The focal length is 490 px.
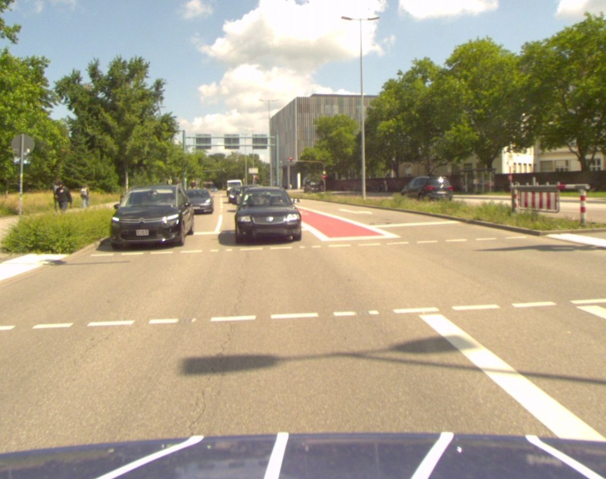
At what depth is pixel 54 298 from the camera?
24.9 ft

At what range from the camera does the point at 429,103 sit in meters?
58.0

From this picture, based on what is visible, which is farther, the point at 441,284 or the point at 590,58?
the point at 590,58

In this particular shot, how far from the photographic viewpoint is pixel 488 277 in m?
8.22

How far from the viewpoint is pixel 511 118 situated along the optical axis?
47470mm

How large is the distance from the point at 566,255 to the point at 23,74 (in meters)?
25.2

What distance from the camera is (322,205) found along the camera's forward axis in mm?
32477

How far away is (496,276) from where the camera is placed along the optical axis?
8.30 m

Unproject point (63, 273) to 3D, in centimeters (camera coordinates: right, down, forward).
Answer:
(-491, 67, 985)

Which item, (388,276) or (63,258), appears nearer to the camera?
(388,276)

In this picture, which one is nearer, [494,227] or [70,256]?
[70,256]

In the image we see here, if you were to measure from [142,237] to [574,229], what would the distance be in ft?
35.6

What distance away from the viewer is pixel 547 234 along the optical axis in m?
12.5

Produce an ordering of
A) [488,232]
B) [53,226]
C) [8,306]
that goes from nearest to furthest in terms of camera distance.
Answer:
[8,306]
[53,226]
[488,232]

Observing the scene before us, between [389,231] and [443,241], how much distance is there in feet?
8.96

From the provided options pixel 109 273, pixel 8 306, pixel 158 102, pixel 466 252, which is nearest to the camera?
pixel 8 306

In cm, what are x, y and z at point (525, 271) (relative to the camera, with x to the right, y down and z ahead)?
(384, 51, 868)

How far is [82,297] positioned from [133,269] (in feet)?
8.55

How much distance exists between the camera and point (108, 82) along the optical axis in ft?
188

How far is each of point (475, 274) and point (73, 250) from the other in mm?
9061

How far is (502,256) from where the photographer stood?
10.3m

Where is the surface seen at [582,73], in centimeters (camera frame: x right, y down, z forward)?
(2694, -1619, 4677)

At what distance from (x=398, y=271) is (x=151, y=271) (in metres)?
4.79
